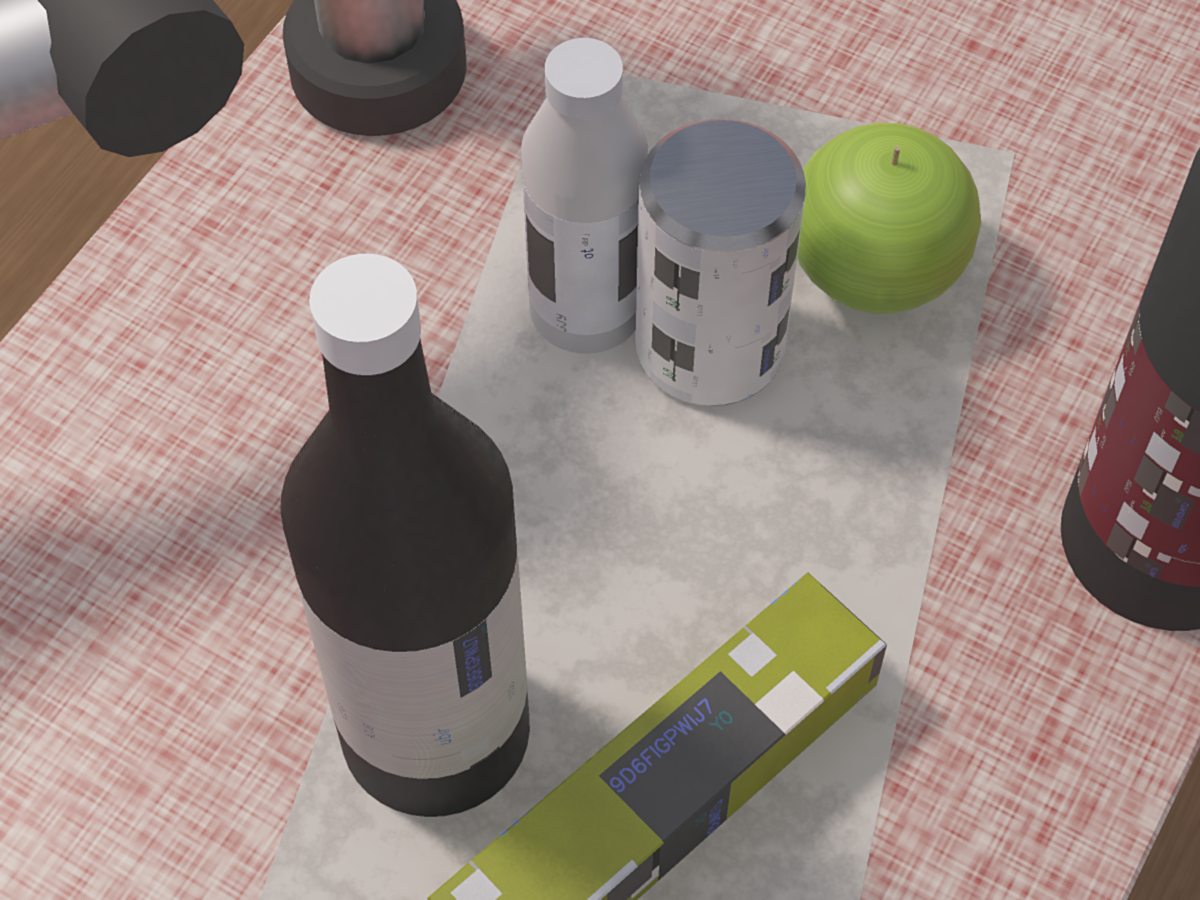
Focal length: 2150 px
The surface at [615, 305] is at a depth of 0.926 metres.
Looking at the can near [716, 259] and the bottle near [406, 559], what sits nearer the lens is the bottle.
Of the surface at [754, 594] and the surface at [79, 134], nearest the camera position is the surface at [754, 594].
